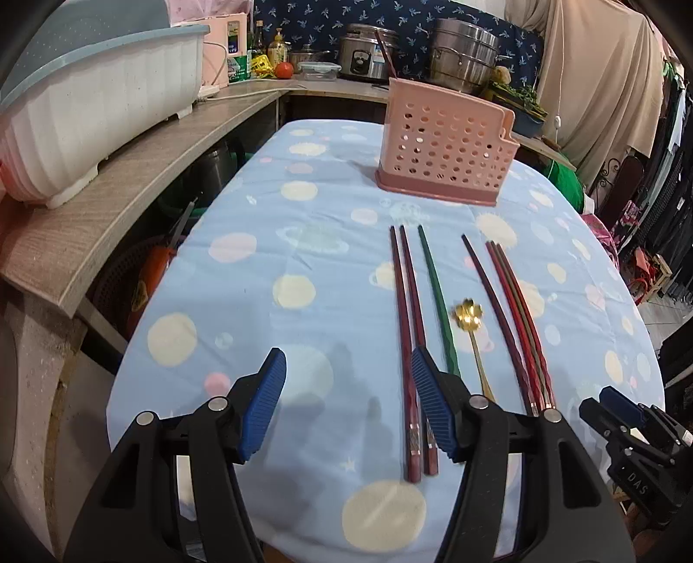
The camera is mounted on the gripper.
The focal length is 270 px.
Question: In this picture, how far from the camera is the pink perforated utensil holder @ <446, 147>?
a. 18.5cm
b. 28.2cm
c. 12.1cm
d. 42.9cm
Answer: b.

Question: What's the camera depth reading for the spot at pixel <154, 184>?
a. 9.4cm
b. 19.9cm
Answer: b.

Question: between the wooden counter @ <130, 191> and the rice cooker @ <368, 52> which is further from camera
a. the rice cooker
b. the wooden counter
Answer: a.

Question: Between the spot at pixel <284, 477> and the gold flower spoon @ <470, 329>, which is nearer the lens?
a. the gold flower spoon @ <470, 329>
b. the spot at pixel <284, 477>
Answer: b.

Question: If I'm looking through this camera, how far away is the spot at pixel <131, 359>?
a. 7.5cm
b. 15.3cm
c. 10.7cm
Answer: b.

